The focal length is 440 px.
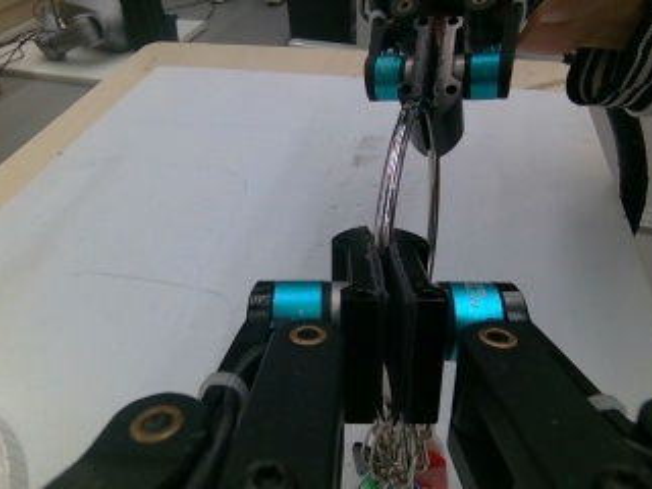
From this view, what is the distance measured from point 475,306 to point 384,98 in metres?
0.10

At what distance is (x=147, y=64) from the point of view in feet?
2.01

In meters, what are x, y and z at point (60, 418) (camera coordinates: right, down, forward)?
(-0.149, 0.098, 0.248)

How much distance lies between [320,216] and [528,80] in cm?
32.5

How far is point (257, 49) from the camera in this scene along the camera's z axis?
0.63m

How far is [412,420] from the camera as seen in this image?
8.5 cm

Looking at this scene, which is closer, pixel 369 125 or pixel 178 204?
pixel 178 204

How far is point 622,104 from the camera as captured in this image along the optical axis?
0.27m

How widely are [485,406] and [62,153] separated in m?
0.48

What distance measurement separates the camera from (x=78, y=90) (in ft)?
6.44

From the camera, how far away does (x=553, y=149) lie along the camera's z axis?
40.4 centimetres

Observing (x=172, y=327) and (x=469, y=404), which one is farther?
(x=172, y=327)

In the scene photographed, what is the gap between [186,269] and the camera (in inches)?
12.61

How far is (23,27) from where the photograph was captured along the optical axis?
2449 millimetres

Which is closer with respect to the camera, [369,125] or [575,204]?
[575,204]

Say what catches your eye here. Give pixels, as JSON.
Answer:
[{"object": "ring", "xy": [394, 188]}]

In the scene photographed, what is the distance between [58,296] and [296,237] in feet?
0.56

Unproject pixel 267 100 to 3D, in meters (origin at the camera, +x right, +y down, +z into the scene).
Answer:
(-0.064, -0.158, 0.486)
